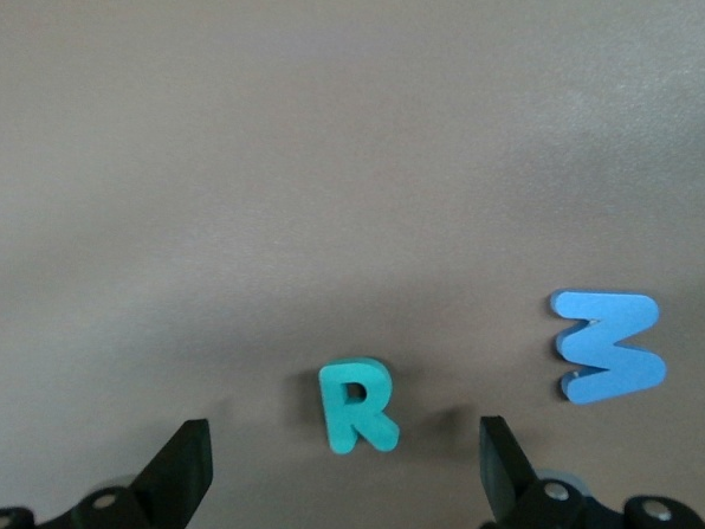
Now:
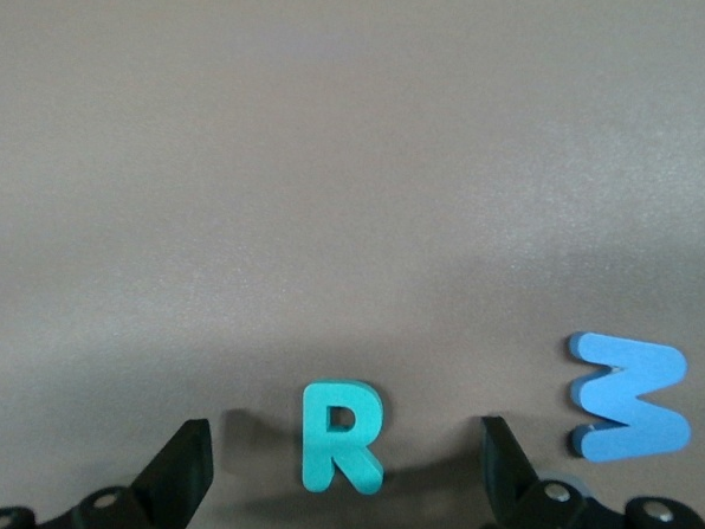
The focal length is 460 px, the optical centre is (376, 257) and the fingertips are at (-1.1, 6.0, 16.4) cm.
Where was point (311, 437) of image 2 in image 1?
[331, 410]
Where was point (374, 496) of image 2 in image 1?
[392, 450]
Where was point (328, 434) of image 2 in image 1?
[346, 407]
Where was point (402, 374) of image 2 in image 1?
[405, 341]
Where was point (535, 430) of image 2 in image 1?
[527, 381]
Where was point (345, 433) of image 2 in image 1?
[361, 404]
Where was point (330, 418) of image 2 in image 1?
[346, 392]
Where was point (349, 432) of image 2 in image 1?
[364, 402]
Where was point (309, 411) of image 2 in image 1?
[326, 388]
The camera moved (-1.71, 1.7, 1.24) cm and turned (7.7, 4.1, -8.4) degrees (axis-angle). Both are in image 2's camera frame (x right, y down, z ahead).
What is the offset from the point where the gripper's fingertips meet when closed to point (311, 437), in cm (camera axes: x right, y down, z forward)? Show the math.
In image 1: (331, 410)
Lens distortion: small
With the camera's turn undone = (331, 410) rotated by (-7.7, -4.1, 8.4) degrees = (266, 473)
Disparity in x = 266 - 311 = -45 px
Pixels from centre = 266 - 376 = -110 px
Depth = (focal length * move right - pixels from centre * move ahead) / disparity = (460 * (-1.71) - (-110) * 1.24) / (-45) = (-786.6 - (-136.4)) / (-45) = -650.2 / (-45) = 14.4 cm
Right of the camera = (x - centre x) * depth / focal length = (311 - 376) * 14.4 / 460 = -2.0 cm
Down from the camera = (y - centre y) * depth / focal length = (437 - 257) * 14.4 / 460 = 5.6 cm
From the fingertips = (right, down, depth) - fingertips = (-2.0, 5.6, 14.4) - (-1.1, 6.0, 16.4) = (-0.9, -0.4, -2.0) cm
Between the fingers? yes
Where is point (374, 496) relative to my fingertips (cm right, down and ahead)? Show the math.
In image 1: (392, 450)
Lens distortion: small
With the camera's turn undone = (392, 450) rotated by (-7.7, -4.1, 8.4) degrees = (324, 526)
Disparity in x = 324 - 374 = -50 px
Pixels from centre = 324 - 376 = -52 px
Depth = (focal length * move right - pixels from centre * move ahead) / disparity = (460 * (-1.71) - (-52) * 1.24) / (-50) = (-786.6 - (-64.48)) / (-50) = -722.12 / (-50) = 14.4 cm
Right of the camera = (x - centre x) * depth / focal length = (374 - 376) * 14.4 / 460 = -0.1 cm
Down from the camera = (y - centre y) * depth / focal length = (496 - 257) * 14.4 / 460 = 7.5 cm
From the fingertips = (right, down, depth) - fingertips = (-0.1, 7.5, 14.4) - (-1.1, 6.0, 16.4) = (1.0, 1.5, -2.0) cm
Between the fingers? maybe
